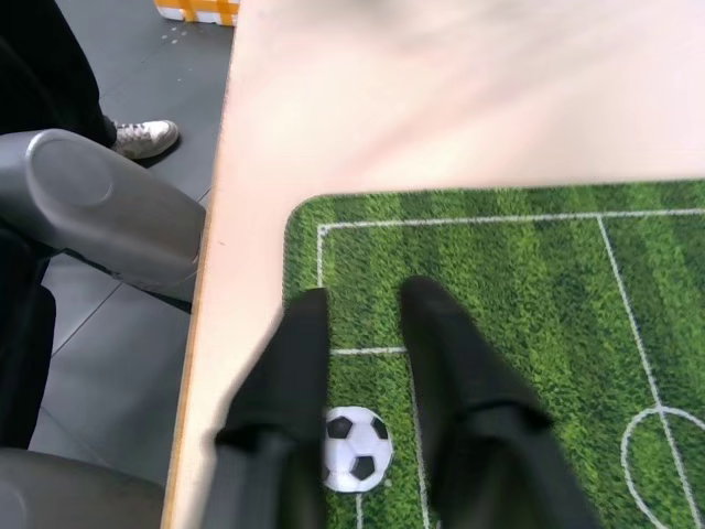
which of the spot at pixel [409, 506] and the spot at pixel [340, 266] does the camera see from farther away spot at pixel [340, 266]
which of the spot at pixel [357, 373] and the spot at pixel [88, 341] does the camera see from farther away spot at pixel [88, 341]
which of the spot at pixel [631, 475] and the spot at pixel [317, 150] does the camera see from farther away spot at pixel [317, 150]
